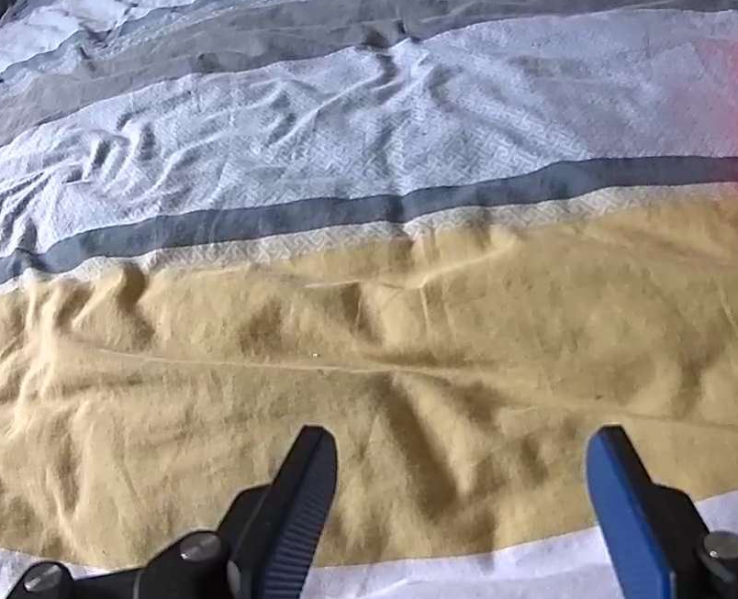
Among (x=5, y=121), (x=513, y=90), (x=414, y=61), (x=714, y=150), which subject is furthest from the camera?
(x=5, y=121)

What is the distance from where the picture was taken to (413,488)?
0.629 feet

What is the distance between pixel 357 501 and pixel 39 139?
0.436 meters

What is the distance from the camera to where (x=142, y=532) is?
195mm

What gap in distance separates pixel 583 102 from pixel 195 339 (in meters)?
0.255

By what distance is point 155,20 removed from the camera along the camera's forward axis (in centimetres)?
57.6

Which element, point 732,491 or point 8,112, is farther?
point 8,112

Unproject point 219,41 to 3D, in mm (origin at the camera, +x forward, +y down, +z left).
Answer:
(467, -232, 144)

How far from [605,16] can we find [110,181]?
0.386m

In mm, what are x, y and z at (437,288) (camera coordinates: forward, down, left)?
(246, -5, -30)

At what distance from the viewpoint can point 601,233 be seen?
0.246 m

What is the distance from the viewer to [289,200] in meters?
0.306

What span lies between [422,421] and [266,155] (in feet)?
0.680

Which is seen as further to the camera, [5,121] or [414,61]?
[5,121]

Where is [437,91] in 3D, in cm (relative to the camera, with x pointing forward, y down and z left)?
(34.3, -13.3, -4.1)

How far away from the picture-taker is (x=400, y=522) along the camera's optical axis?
18.6 centimetres

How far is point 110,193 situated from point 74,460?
192 millimetres

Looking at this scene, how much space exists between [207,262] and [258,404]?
9.6 centimetres

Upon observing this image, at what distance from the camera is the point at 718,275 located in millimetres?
215

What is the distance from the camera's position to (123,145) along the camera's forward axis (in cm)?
38.5

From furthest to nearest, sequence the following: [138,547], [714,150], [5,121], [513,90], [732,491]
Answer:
[5,121], [513,90], [714,150], [138,547], [732,491]

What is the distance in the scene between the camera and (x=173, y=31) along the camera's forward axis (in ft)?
1.728

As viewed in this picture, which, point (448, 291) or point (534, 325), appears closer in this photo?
point (534, 325)
